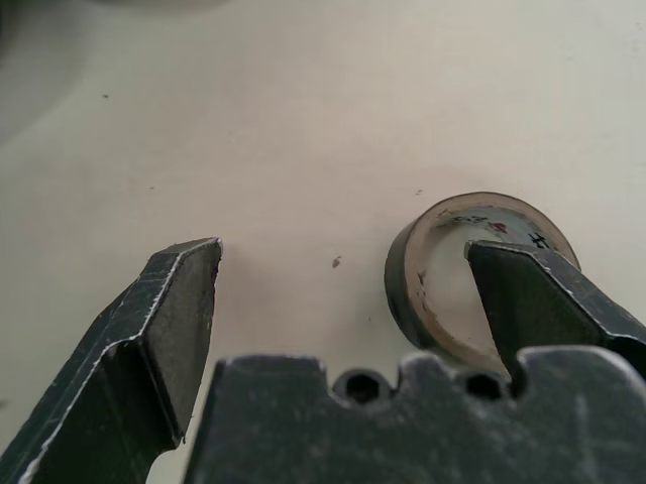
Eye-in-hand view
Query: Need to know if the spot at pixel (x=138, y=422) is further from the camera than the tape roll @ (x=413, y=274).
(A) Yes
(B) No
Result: (B) No
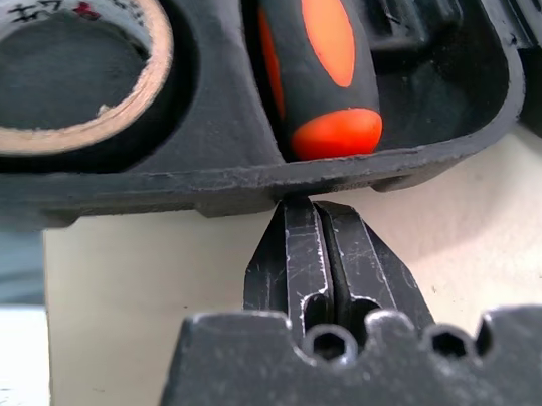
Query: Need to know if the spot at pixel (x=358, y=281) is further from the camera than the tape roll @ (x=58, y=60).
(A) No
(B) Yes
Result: (A) No
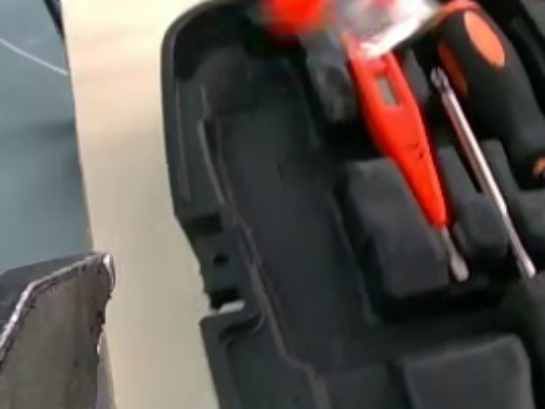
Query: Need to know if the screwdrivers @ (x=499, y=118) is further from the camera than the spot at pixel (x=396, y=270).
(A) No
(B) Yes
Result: (B) Yes
